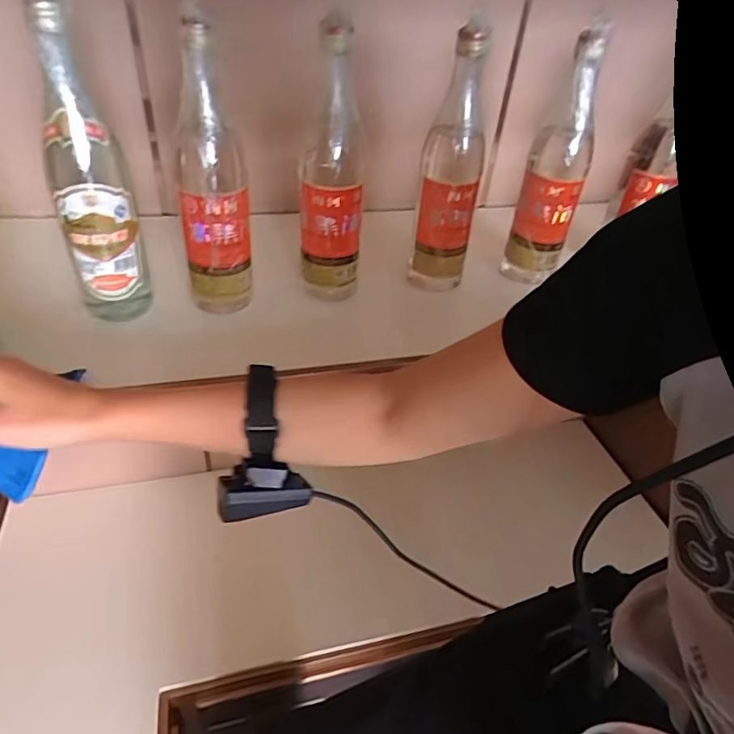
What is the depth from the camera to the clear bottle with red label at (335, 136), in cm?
53.4
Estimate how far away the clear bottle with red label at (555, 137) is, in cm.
59.5
